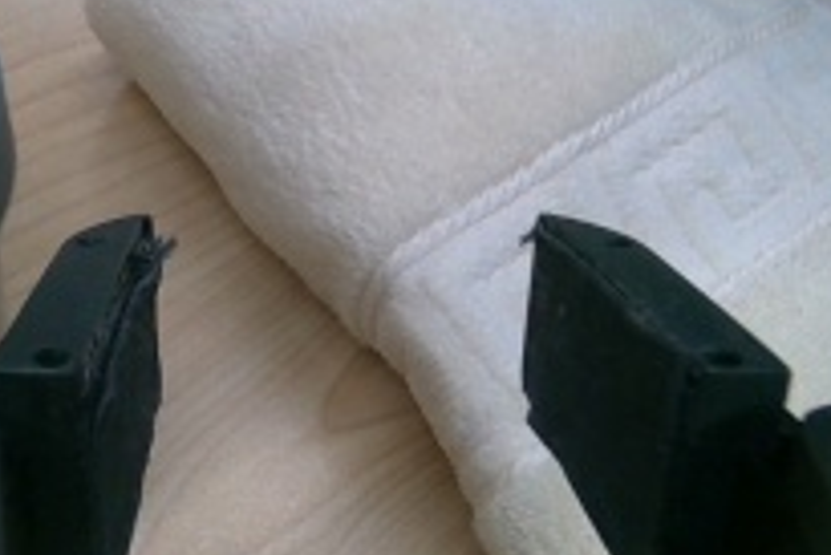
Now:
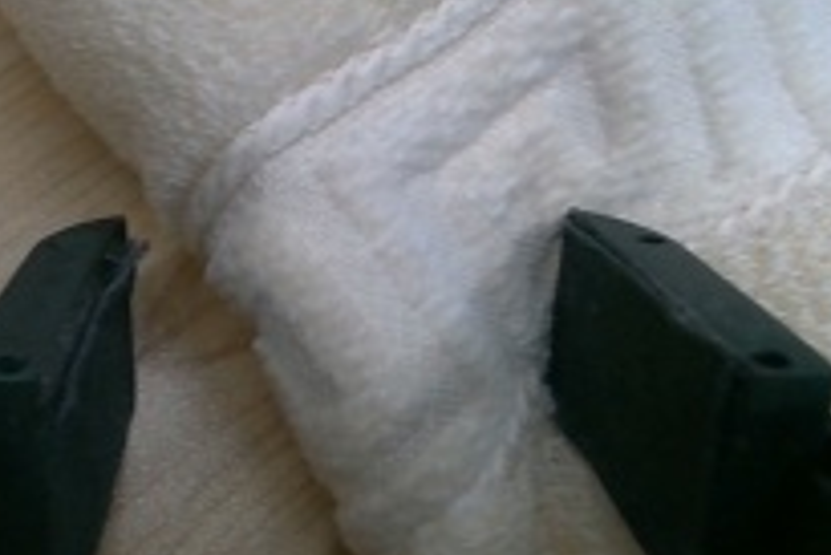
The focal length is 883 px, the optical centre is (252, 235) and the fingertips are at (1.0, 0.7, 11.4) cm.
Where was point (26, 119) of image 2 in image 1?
[254, 282]
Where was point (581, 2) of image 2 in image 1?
[560, 197]
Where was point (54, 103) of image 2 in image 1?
[274, 266]
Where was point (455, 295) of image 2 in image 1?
[504, 348]
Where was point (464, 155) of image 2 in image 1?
[504, 269]
